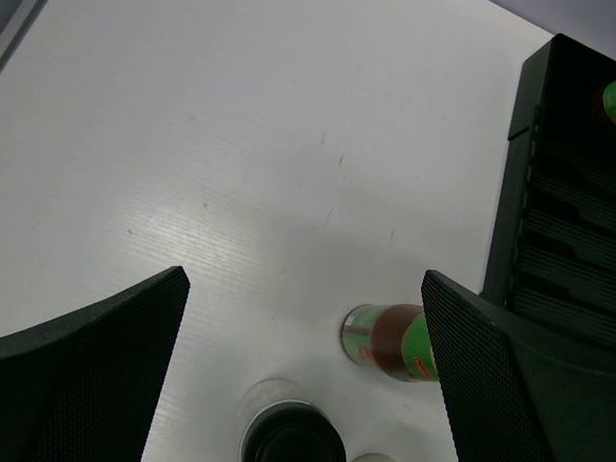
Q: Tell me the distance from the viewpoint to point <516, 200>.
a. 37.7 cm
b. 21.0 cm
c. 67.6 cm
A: a.
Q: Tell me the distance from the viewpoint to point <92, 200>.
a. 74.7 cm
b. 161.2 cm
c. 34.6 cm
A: c.
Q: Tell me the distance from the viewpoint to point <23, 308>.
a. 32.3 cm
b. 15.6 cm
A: a.
